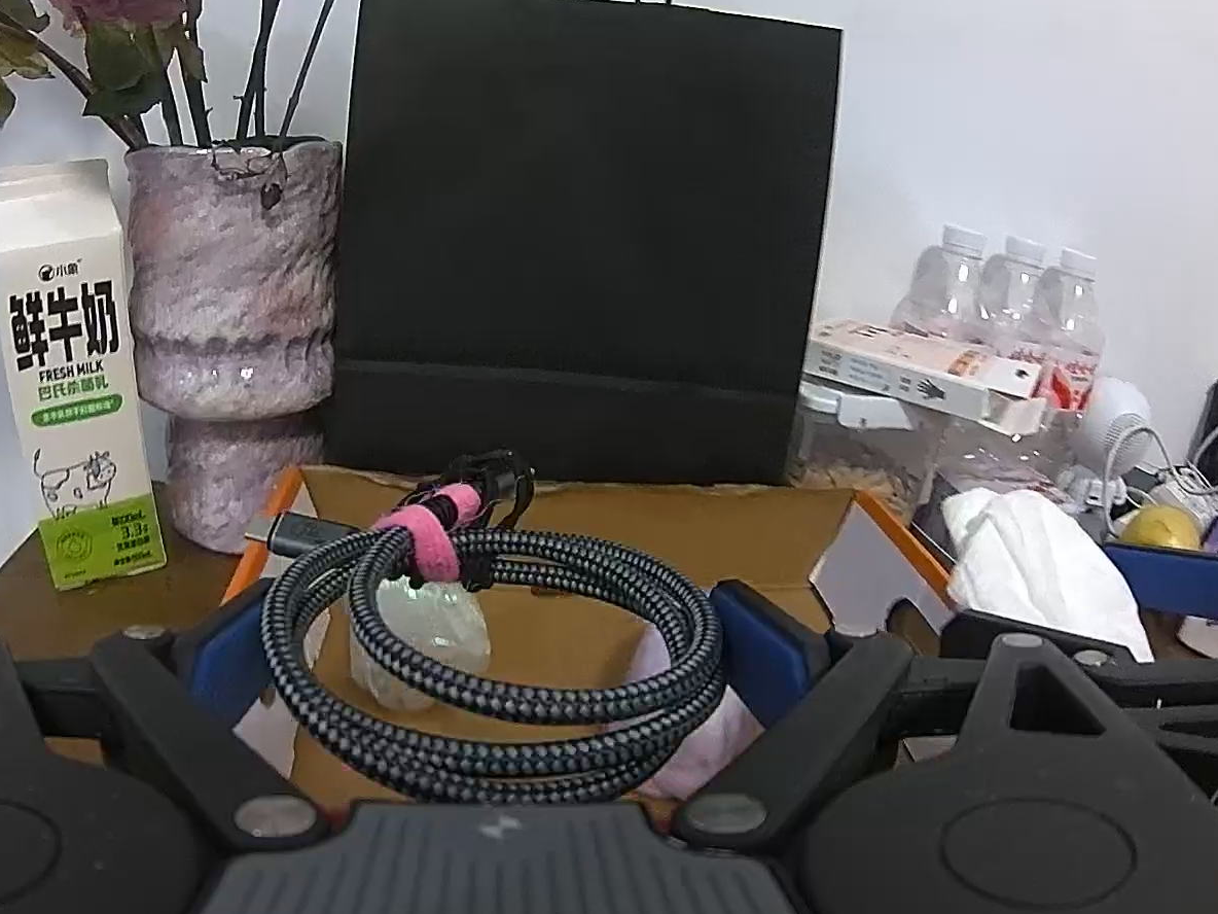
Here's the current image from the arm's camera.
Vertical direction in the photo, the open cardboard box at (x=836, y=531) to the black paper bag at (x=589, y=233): up.
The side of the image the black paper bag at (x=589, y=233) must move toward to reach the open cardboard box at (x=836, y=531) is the right.
